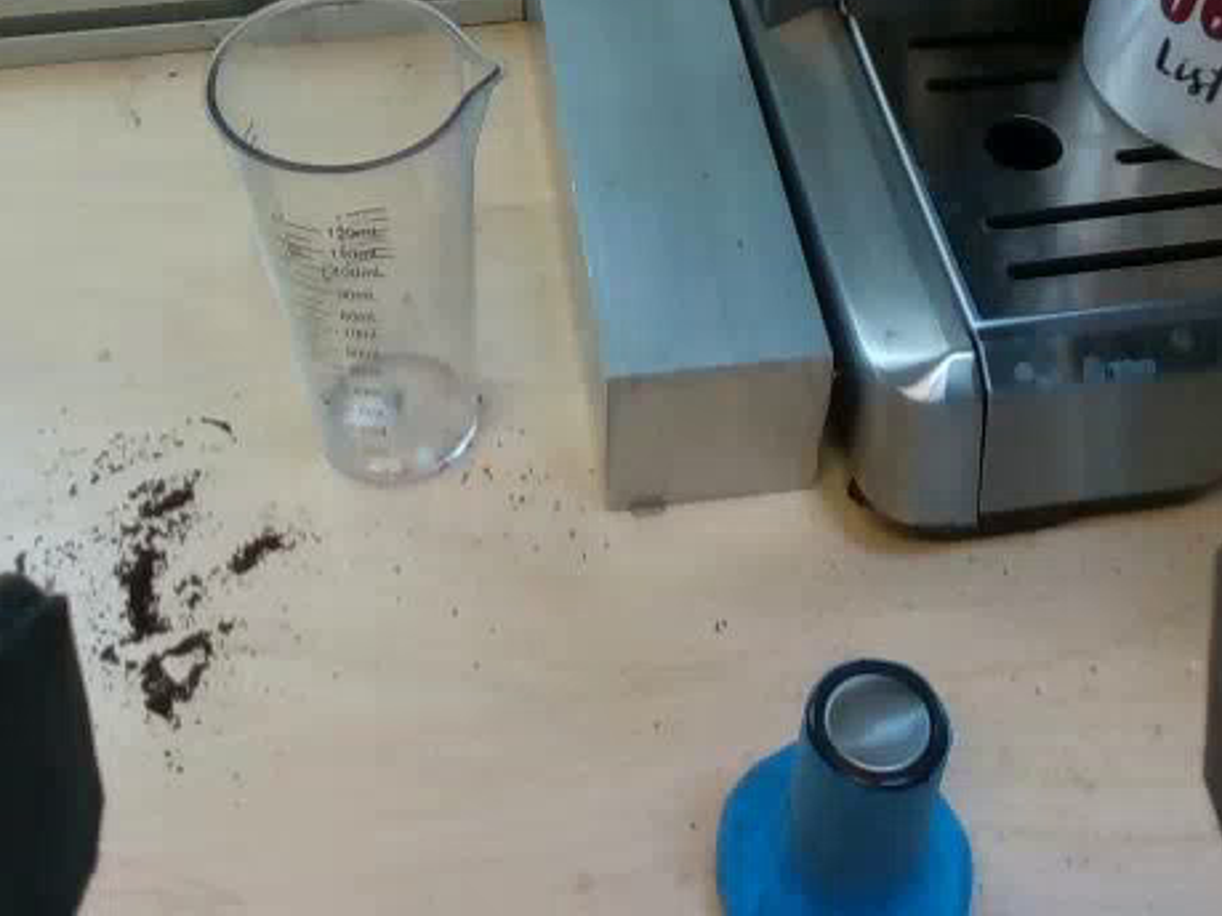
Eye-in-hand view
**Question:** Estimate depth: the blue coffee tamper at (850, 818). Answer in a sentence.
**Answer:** From the look of it, the blue coffee tamper at (850, 818) is 10.9 in from the camera.

